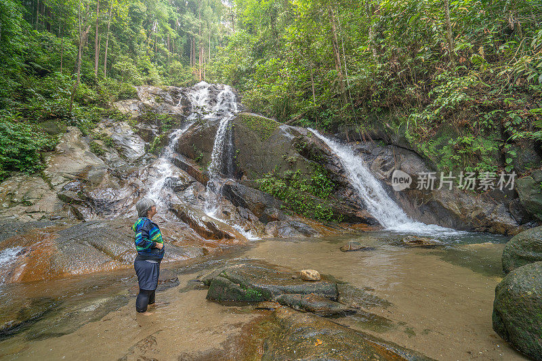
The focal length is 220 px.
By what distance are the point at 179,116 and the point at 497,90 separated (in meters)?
17.0

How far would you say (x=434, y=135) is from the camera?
890 cm

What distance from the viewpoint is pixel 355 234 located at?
7875mm

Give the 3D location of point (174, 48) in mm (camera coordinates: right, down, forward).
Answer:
(-14720, -20144, 33750)

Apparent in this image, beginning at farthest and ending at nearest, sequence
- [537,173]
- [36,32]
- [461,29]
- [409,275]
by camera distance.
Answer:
1. [36,32]
2. [461,29]
3. [537,173]
4. [409,275]

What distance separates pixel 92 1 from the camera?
17562 mm

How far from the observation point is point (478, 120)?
320 inches

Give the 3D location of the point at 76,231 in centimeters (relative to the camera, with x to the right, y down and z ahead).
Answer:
(-505, 132, 574)

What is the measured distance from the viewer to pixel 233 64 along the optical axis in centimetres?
2123

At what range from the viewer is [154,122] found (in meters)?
16.0

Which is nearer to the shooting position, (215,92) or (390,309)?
(390,309)

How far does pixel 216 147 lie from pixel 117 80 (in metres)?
15.4

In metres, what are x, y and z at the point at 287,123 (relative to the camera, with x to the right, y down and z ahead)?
(1.01, -3.47, 13.50)

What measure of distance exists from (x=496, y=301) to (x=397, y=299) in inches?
40.6

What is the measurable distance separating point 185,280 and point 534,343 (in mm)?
4396

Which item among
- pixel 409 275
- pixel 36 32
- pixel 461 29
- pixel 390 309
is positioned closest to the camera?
pixel 390 309

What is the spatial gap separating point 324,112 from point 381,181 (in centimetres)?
530

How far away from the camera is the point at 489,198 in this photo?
775 cm

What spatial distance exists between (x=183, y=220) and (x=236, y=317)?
19.7 feet

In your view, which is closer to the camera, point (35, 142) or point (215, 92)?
point (35, 142)

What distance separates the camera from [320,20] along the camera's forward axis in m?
11.2

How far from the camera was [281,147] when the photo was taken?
1017cm

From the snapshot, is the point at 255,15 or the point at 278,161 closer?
the point at 278,161
